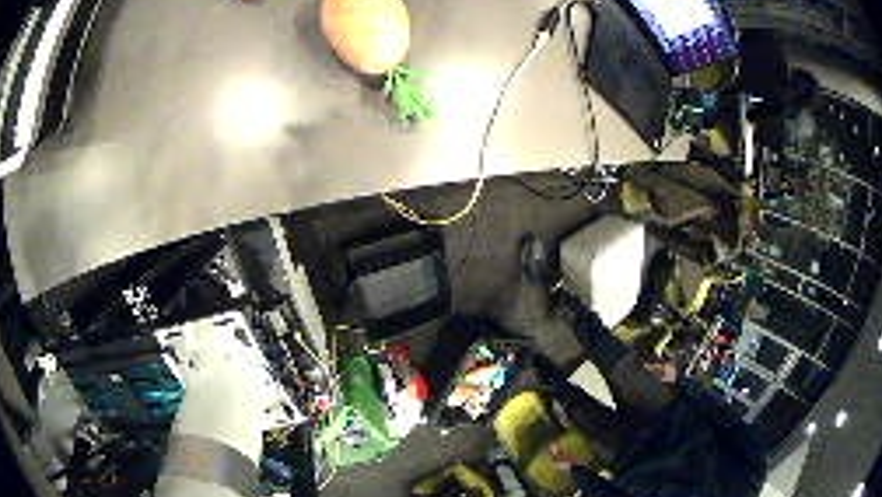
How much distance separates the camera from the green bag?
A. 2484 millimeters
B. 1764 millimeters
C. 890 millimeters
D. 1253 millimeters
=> C. 890 millimeters
